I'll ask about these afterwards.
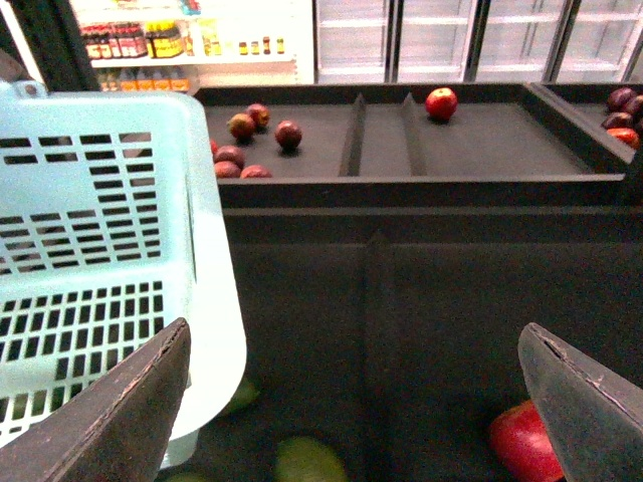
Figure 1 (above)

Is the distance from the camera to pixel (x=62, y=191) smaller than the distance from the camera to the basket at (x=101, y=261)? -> Yes.
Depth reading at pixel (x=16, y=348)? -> 37.0 cm.
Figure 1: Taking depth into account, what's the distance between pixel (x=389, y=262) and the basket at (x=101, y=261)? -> 43.9 cm.
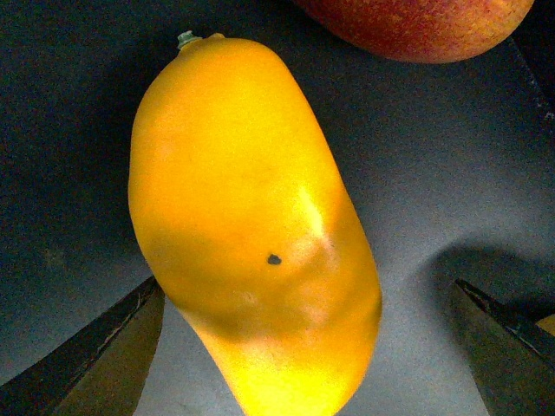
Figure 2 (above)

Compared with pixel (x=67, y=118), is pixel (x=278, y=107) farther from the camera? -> No.
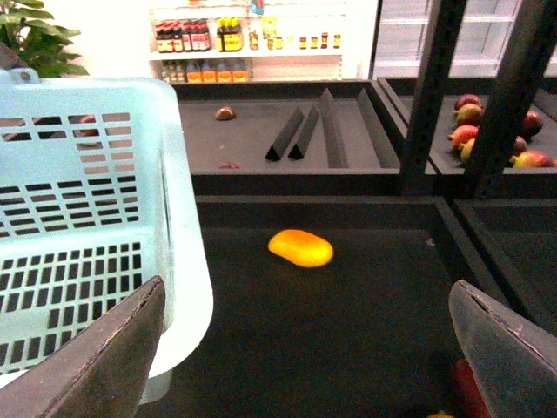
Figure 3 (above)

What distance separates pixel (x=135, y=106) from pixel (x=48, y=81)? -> 7.5 cm.
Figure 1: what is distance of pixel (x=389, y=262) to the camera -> 68.8 cm.
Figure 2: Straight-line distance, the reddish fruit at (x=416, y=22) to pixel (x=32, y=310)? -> 16.1 cm.
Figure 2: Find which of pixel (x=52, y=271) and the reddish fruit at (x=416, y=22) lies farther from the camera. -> Pixel (x=52, y=271).
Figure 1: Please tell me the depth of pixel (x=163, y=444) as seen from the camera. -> 8.6 cm.
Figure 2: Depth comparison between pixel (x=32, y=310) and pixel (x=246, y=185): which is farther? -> Pixel (x=32, y=310).
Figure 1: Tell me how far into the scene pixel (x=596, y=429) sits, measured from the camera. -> 7.6 cm.
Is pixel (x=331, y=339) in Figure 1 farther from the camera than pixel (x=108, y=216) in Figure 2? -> Yes.
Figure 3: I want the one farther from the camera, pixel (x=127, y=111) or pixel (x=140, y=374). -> Pixel (x=127, y=111).
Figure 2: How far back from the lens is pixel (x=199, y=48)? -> 8.7 cm.
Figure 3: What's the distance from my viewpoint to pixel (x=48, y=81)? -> 31.2 cm.
